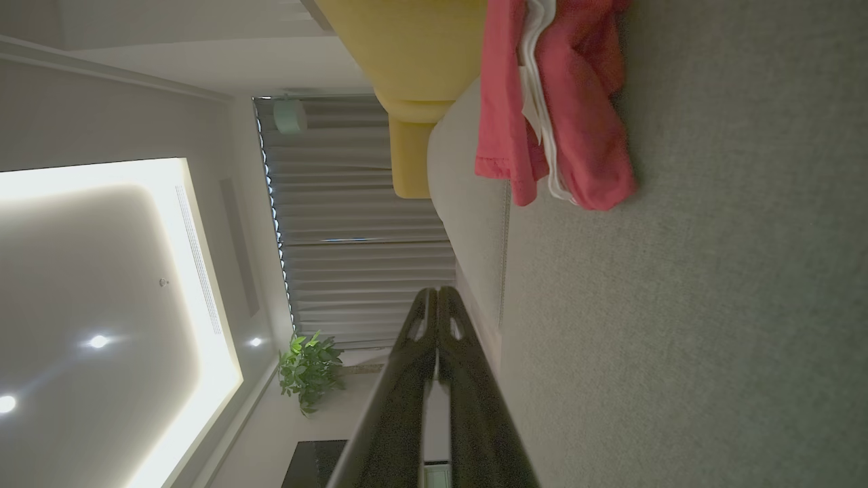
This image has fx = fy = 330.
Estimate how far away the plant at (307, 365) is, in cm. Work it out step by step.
Actual size: about 63.6 cm
Opposite edges: (290, 345), (328, 390)
Size in the image = sqrt((328 - 290)^2 + (390 - 345)^2) = 59 px
Depth = focal length * actual size / size in the image = 330 * 63.6 / 59 = 355.7 cm
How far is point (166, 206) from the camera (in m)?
2.454
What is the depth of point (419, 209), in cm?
386.5
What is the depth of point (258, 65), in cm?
202.9
